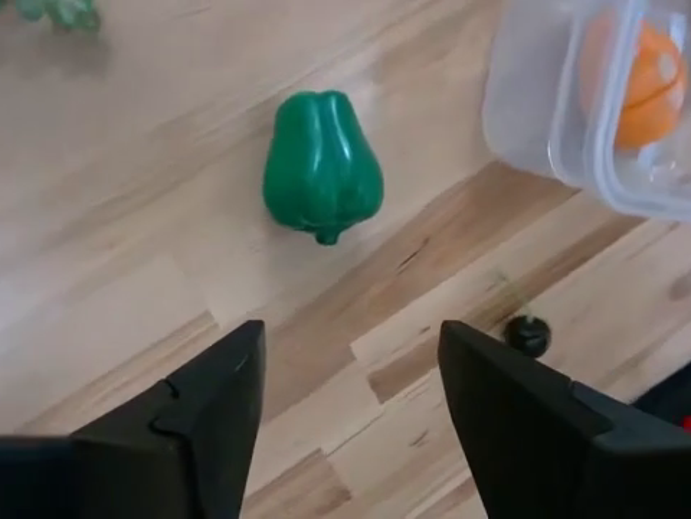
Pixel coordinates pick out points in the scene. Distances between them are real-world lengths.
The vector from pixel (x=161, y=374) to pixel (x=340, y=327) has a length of 8.9 cm.
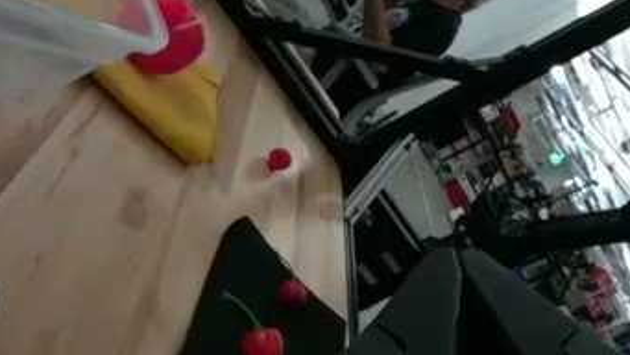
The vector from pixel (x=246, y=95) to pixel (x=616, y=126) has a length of 415.0 cm.
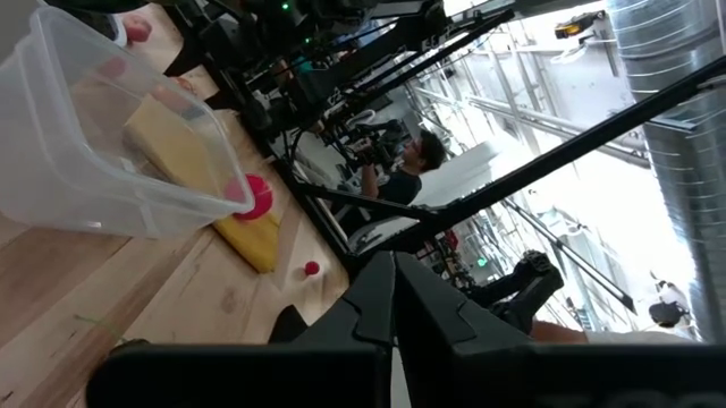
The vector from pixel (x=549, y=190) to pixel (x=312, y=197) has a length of 415.2 cm.
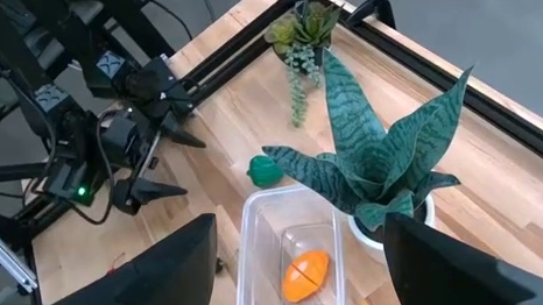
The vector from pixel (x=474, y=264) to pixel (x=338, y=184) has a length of 31.1 cm.
